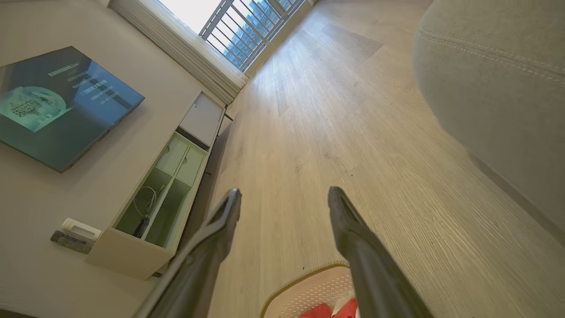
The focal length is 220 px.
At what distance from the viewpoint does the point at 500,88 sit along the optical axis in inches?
8.67

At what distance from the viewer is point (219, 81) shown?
348.4cm

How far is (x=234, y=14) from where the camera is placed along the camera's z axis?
3441mm

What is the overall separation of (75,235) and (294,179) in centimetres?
118.0

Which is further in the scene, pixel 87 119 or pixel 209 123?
pixel 209 123

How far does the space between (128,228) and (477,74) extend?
1.675 m

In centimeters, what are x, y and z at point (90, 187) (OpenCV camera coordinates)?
(-122.3, 17.3, 138.1)

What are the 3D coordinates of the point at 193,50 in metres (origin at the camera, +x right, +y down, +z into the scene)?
(-1.300, -1.622, 3.233)

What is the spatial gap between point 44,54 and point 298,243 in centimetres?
243.0

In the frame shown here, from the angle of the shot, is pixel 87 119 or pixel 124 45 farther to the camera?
pixel 124 45

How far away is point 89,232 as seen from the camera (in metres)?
1.143

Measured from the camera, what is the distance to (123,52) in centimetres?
256.5

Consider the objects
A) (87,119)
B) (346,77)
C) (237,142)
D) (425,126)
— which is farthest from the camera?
(237,142)

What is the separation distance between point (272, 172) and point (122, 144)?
1.350 m

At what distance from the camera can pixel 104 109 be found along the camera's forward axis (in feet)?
5.734

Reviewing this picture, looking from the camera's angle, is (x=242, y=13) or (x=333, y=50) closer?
(x=333, y=50)

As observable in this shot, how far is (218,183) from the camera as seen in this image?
71.95 inches

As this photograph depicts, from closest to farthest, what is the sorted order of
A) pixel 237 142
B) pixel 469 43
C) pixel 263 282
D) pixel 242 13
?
pixel 469 43
pixel 263 282
pixel 237 142
pixel 242 13

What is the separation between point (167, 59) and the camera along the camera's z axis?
317.3 centimetres

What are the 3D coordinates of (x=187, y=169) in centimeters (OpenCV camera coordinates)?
(-72.7, 7.4, 169.7)

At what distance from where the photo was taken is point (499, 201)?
43.0cm

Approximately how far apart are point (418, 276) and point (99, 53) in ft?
10.478

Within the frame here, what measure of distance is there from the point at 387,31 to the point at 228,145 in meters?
1.660
